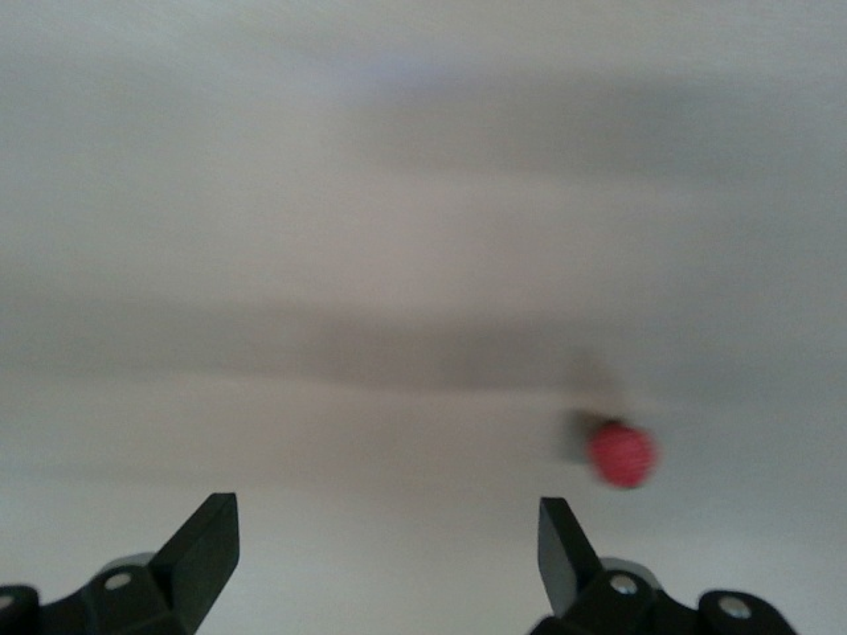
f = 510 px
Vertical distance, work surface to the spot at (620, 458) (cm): 3
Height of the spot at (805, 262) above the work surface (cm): 0
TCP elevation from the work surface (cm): 9
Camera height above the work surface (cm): 21
